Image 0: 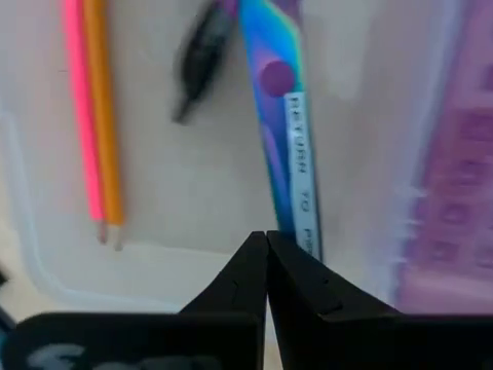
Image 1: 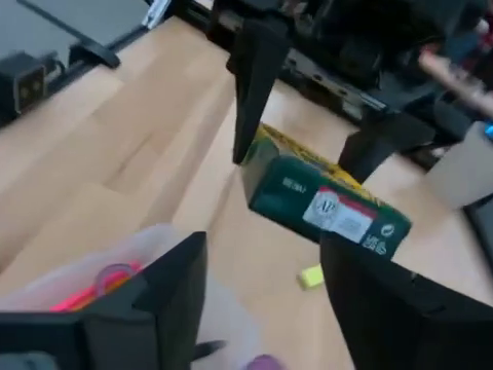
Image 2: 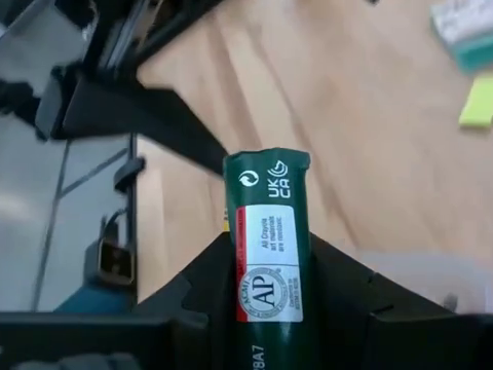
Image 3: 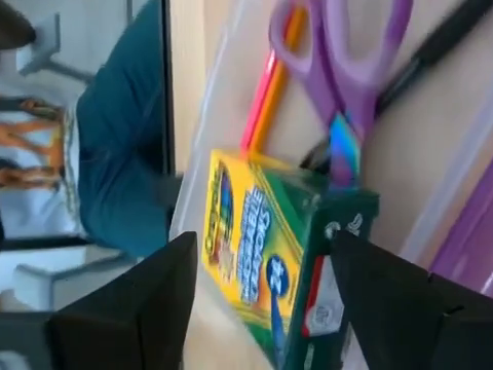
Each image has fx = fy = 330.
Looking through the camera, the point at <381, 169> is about 152mm away.
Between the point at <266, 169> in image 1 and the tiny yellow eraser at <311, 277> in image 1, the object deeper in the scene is the tiny yellow eraser at <311, 277> in image 1.
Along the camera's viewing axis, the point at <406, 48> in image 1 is 201mm out.
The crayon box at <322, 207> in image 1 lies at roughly 142mm from the camera.
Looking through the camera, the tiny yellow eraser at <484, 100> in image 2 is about 251mm away.
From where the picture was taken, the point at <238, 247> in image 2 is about 87mm away.
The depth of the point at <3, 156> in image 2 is 3356mm.
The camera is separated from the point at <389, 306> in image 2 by 61mm.
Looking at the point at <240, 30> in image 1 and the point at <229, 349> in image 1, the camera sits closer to the point at <240, 30> in image 1.
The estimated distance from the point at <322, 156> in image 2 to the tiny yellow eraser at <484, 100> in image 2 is 127mm.
